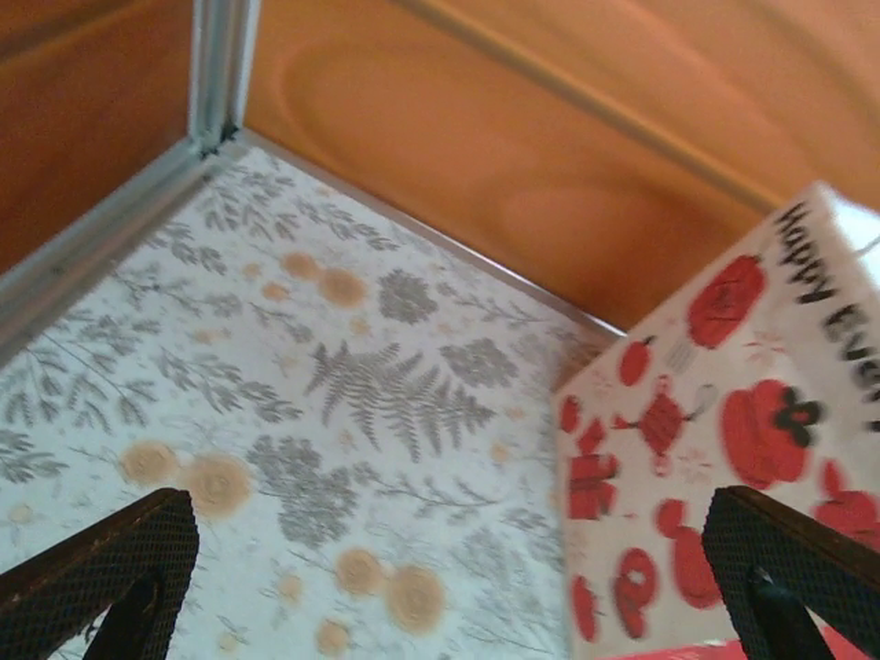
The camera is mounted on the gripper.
Input: Aligning with the red lantern drawing @ [695, 580]. Lateral correction? Vertical correction?
Output: Jog 13.4 centimetres right and 17.7 centimetres down.
Input: Moving forward 8 centimetres along where it's aimed, does the hand stay short of the red lantern drawing @ [695, 580]?
Output: Yes.
